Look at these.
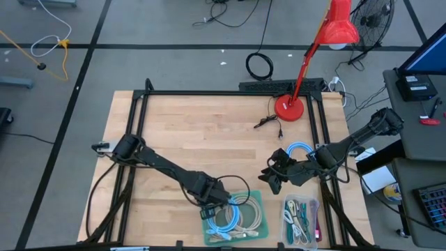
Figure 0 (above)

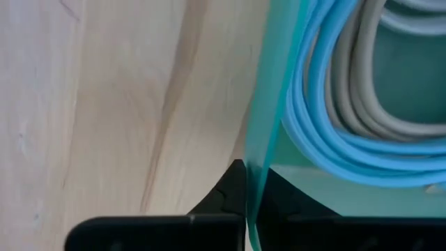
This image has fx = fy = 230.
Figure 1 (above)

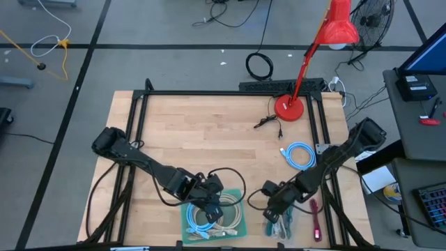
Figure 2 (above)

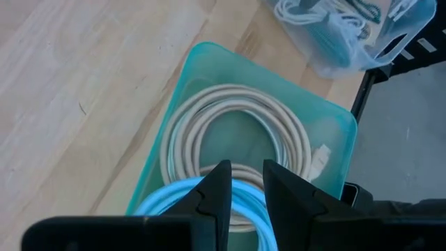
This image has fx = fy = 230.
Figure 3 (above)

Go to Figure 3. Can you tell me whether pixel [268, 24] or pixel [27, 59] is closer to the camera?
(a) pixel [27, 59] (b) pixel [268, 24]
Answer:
(a) pixel [27, 59]
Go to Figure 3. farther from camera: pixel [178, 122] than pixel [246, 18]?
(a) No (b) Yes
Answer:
(a) No
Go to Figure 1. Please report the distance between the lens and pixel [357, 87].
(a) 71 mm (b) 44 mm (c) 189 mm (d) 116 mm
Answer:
(d) 116 mm
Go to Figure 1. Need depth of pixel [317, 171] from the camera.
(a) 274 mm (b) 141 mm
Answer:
(b) 141 mm
